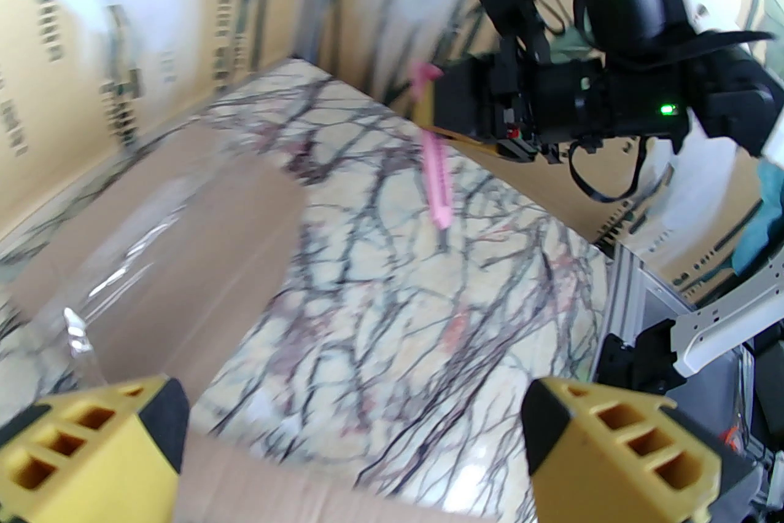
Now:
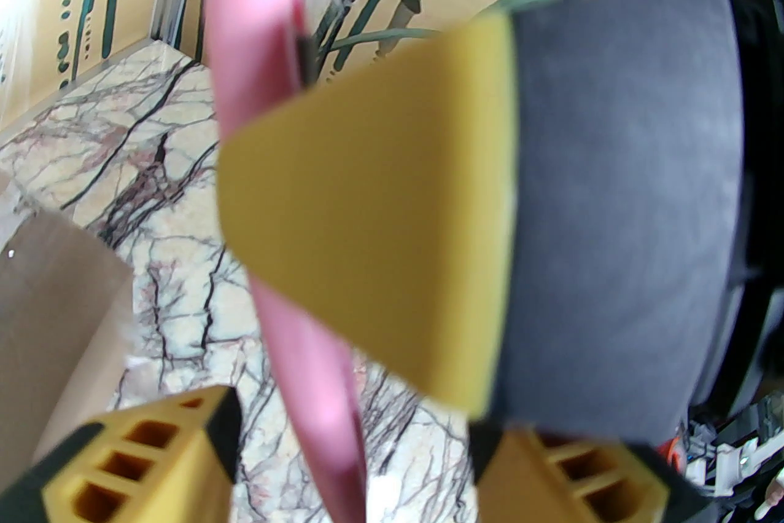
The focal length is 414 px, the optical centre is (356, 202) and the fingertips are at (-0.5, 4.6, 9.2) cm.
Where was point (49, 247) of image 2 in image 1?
[253, 172]
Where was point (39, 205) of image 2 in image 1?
[245, 148]
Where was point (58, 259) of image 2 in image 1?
[259, 179]
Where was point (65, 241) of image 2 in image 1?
[265, 170]
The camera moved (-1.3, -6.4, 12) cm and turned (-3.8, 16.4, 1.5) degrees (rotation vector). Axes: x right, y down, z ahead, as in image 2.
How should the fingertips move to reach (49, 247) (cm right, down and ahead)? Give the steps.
Match in image 1: (253, 172)
Lens distortion: too large to triangulate
Depth ~ 16.4 cm
Right of the camera ~ -15.8 cm
Down from the camera ~ 2.3 cm
Offset = (right, down, depth) - fingertips = (-15.8, 2.3, 16.4) - (-0.5, 4.6, 9.2) = (-15.3, -2.3, 7.2) cm
Between the fingers? no
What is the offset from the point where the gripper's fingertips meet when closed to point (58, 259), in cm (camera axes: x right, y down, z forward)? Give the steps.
Match in image 1: (259, 179)
Lens distortion: too large to triangulate
Depth ~ 16.5 cm
Right of the camera ~ -15.3 cm
Down from the camera ~ 2.9 cm
Offset = (right, down, depth) - fingertips = (-15.3, 2.9, 16.5) - (-0.5, 4.6, 9.2) = (-14.8, -1.7, 7.3) cm
Between the fingers? no
